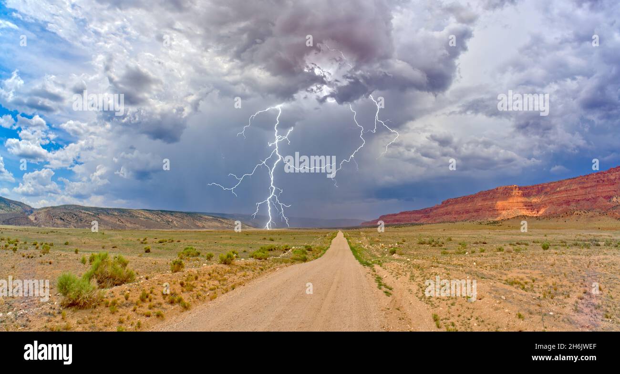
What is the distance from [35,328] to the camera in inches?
385

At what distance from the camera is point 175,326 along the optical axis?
10258 millimetres

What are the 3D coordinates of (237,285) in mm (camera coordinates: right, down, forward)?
(-4065, 5554, 17812)

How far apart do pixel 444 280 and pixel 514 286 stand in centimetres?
332

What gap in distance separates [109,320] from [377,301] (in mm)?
10102

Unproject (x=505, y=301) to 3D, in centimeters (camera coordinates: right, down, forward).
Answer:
(743, 436, 1205)

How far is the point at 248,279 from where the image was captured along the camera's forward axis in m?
19.8

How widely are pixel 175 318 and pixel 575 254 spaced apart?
3474 centimetres

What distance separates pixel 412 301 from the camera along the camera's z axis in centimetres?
1353

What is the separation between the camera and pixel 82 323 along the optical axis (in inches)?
409

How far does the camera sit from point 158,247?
49.9 metres

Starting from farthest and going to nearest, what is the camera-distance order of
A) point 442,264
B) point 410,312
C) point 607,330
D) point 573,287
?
point 442,264 → point 573,287 → point 410,312 → point 607,330

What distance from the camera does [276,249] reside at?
4638 cm

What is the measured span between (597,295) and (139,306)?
18.5 meters

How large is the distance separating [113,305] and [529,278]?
1965 centimetres

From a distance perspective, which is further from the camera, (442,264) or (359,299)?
(442,264)

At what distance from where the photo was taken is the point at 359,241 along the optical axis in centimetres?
6688

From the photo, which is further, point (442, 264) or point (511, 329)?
point (442, 264)

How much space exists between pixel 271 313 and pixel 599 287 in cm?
1448

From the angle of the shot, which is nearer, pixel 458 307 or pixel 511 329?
pixel 511 329

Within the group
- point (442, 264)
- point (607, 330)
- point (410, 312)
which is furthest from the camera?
point (442, 264)

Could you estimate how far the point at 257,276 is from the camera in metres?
21.4
